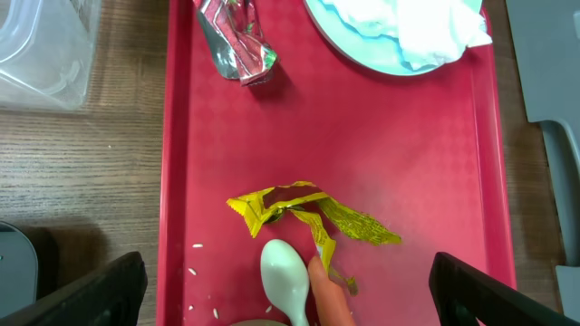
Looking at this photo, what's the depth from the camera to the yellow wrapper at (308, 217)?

21.8 cm.

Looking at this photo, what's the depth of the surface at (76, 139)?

19.3 cm.

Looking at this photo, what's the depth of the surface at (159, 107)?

21.1 cm.

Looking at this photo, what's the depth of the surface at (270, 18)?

24.3 cm.

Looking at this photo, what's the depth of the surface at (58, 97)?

16.7 cm.

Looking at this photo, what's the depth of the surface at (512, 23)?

32.9 cm.

